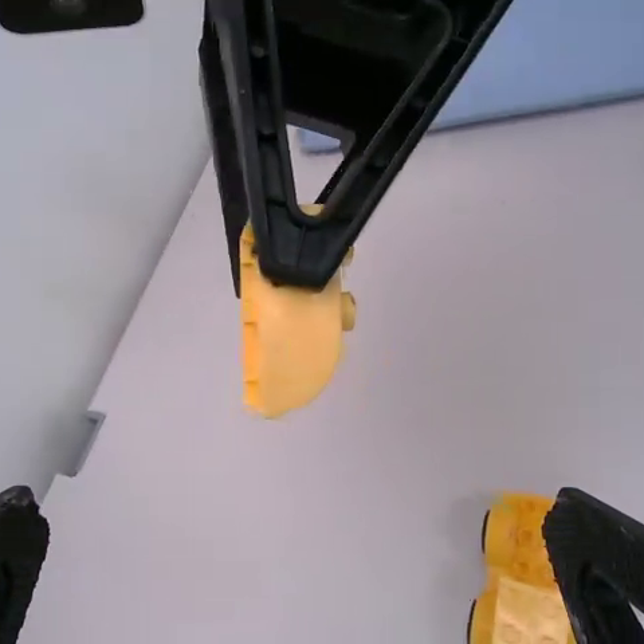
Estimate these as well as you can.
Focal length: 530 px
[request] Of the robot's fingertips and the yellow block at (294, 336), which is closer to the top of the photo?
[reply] The yellow block at (294, 336).
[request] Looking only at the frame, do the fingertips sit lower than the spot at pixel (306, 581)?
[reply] No.
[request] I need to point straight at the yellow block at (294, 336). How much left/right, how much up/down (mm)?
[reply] Right by 1 mm, then up by 22 mm.
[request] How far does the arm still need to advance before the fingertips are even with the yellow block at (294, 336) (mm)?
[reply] 29 mm.
